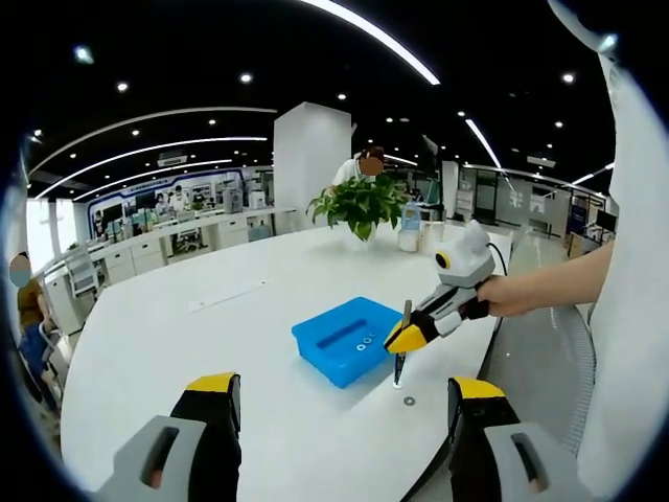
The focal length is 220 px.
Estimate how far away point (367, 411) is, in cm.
24.7
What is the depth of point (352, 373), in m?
0.288
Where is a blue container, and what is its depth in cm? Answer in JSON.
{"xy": [342, 340], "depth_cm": 38.8}
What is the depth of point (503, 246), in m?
1.079
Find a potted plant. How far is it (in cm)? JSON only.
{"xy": [361, 203], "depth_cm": 77.4}
